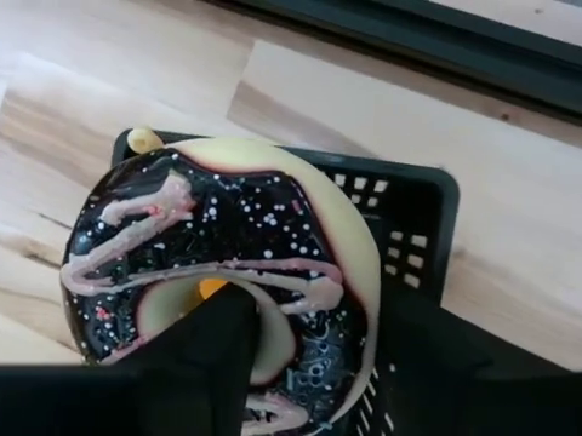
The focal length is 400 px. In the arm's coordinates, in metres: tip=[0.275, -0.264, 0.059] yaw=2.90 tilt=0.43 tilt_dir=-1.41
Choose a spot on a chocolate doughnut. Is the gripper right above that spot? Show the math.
Chocolate doughnut: at (220, 259)
Where the gripper would land: (312, 287)
Offset right in the image ≈ -0.018 m
Offset up in the image ≈ 0.009 m
Image right, in the arm's axes = (cos(yaw), sin(yaw)) = (cos(2.90), sin(2.90)) = (-0.971, 0.239)
Image up, in the arm's axes = (-sin(yaw), cos(yaw)) = (-0.239, -0.971)
Move = offset right × image right + offset up × image up = -0.018 × (-0.971, 0.239) + 0.009 × (-0.239, -0.971) = (0.015, -0.013) m
Target = tip + move = (0.275, -0.264) + (0.015, -0.013) = (0.290, -0.277) m
Length of the move = √(0.015² + (-0.013)²) = 0.01985 m
Lined up (within 0.02 m)? 0.01985 < 0.02, so yes
